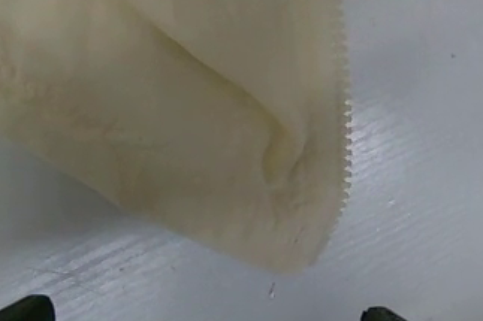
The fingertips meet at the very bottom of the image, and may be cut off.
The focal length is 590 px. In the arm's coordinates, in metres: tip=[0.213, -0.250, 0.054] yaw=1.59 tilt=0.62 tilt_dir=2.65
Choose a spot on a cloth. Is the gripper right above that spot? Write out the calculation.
Cloth: at (142, 33)
Going straight down, the gripper lands at: (163, 255)
Offset right in the picture ≈ -0.005 m
Offset up in the picture ≈ 0.067 m
Picture right, in the arm's axes = (cos(yaw), sin(yaw)) = (cos(1.59), sin(1.59)) = (-0.019, 1.000)
Picture up, in the arm's axes = (-sin(yaw), cos(yaw)) = (-1.000, -0.019)
Move = offset right × picture right + offset up × picture up = -0.005 × (-0.019, 1.000) + 0.067 × (-1.000, -0.019) = (-0.067, -0.006) m
New position = tip + move = (0.213, -0.250) + (-0.067, -0.006) = (0.146, -0.256) m
Length of the move = √((-0.067)² + (-0.006)²) = 0.067 m
Lined up (within 0.02 m)? 0.067 ≥ 0.02, so no
